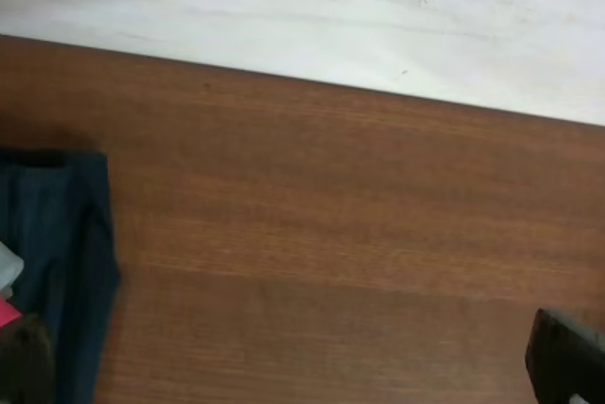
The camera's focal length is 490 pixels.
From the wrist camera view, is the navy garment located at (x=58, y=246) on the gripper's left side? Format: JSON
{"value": true}
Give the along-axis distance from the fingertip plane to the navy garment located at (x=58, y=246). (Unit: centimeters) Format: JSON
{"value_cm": 17.1}
